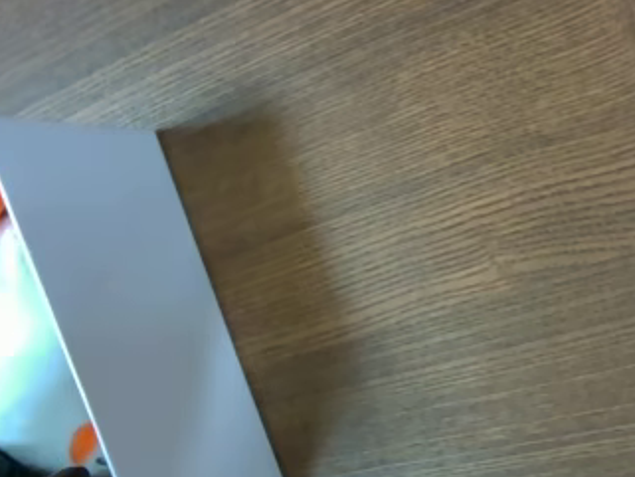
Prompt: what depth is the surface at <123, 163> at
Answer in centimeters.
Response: Looks like 28.3 cm.

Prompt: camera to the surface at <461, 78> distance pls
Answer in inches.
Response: Approximately 9.9 in.

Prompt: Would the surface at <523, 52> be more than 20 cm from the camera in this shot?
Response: yes

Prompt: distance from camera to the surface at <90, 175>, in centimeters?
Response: The camera is 26.3 cm from the surface at <90, 175>.

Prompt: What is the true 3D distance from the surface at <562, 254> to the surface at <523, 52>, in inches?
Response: Just about 3.1 in.

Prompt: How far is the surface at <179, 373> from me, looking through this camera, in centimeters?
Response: Around 26.7 cm.

